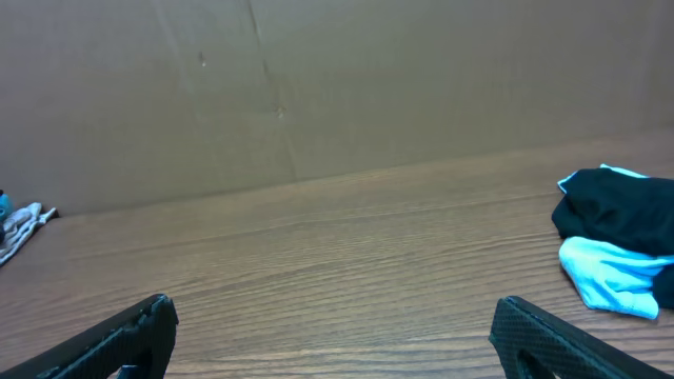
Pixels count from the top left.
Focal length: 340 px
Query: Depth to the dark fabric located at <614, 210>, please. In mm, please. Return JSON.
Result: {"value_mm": 338}
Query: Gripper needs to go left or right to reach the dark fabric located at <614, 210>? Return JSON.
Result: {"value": "right"}
